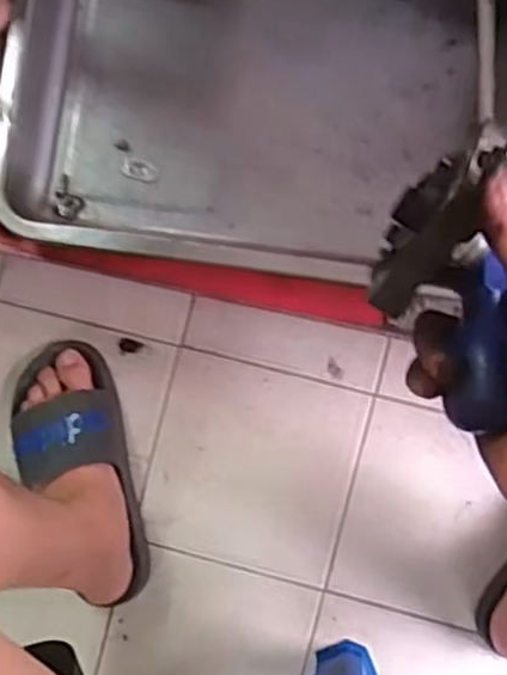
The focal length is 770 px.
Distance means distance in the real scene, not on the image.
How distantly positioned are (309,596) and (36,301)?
1.334 feet

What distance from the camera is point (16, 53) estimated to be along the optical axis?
22.76 inches

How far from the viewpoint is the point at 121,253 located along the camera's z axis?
598 mm

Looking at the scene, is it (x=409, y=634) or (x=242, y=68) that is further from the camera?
(x=409, y=634)

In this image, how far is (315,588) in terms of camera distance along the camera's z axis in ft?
2.453

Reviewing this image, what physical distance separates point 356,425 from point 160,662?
30.8cm

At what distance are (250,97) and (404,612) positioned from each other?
493 mm

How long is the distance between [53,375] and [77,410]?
46 millimetres

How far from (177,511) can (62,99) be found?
39.4cm

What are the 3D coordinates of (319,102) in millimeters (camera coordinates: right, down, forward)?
(49, -173, 594)

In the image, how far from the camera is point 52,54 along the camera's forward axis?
602mm

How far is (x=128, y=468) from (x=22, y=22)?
1.327 feet

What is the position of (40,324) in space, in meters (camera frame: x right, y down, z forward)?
(-0.219, -0.013, 0.788)

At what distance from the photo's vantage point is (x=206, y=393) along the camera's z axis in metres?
0.771

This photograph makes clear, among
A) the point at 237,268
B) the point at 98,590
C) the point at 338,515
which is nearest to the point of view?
the point at 237,268

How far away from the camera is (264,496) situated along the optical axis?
75.7 centimetres

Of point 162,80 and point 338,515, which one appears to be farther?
point 338,515

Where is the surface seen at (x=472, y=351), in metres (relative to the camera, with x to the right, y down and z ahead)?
(0.091, 0.007, 0.323)

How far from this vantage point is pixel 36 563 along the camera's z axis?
22.02 inches

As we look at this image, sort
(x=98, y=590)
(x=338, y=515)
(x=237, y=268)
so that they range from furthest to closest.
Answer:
(x=338, y=515) > (x=98, y=590) > (x=237, y=268)

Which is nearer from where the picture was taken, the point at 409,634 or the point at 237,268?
the point at 237,268

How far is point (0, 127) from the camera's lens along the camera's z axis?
1.849 feet

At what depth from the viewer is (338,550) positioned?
0.751m
